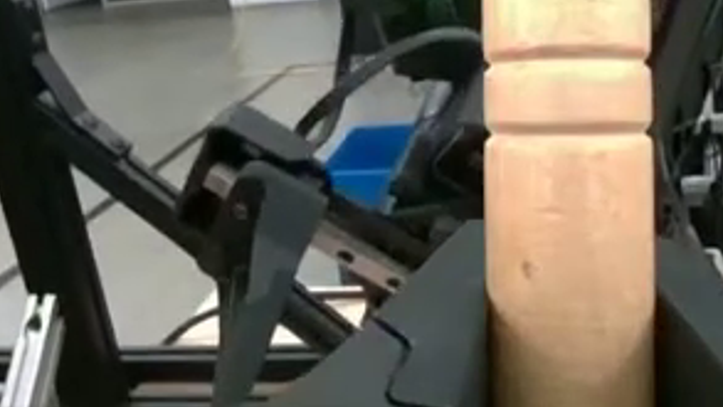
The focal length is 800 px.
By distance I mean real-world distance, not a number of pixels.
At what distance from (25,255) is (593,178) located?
51.2 cm

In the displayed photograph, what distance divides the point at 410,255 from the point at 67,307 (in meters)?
0.330

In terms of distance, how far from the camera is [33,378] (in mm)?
528

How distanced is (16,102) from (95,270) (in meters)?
0.123

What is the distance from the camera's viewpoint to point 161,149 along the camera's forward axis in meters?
3.548

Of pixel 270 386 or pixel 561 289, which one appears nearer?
pixel 561 289

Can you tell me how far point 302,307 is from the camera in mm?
516

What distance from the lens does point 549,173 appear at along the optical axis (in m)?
0.073

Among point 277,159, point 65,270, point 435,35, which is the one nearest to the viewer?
point 277,159

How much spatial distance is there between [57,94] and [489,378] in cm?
46.2

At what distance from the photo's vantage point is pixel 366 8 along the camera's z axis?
1.041 feet

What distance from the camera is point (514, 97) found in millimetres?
74

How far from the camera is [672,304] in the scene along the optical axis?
0.247ft

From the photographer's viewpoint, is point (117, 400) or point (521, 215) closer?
point (521, 215)

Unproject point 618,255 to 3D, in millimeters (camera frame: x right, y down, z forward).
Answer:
(24, 5, 73)

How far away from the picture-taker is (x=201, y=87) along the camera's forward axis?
4.228 metres

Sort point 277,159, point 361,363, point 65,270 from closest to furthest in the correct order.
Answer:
point 361,363
point 277,159
point 65,270

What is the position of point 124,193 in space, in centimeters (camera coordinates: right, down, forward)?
(-14.0, -0.8, 50.2)

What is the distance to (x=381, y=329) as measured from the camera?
0.074 meters

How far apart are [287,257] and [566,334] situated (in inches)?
7.56

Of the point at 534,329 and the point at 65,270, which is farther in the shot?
the point at 65,270

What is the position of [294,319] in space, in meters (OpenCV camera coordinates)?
(-0.039, 0.071, 0.514)

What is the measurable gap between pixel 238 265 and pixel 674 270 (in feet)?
0.669
